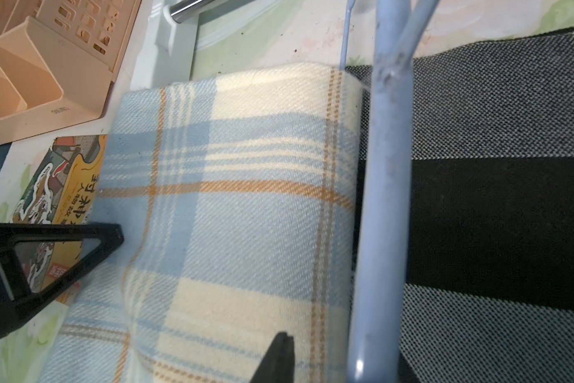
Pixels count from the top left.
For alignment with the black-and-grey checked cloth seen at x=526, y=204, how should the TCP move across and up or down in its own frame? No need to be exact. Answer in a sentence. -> It needs 4 inches to the right and 0 inches up.
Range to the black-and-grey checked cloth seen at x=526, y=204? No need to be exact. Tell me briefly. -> Somewhere near 6 inches.
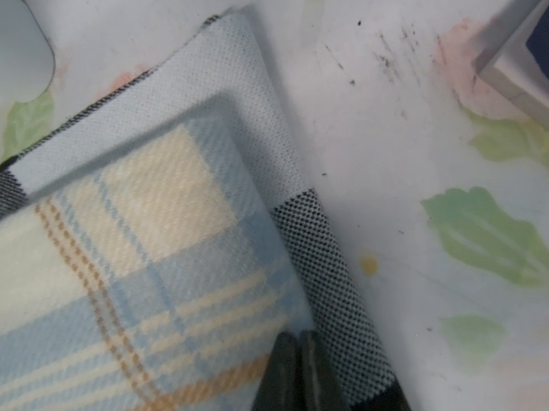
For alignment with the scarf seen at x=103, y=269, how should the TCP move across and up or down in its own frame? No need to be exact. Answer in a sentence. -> It needs 3 inches to the left and 1 inch up.
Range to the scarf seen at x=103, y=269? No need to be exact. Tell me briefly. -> Somewhere near 4 inches.
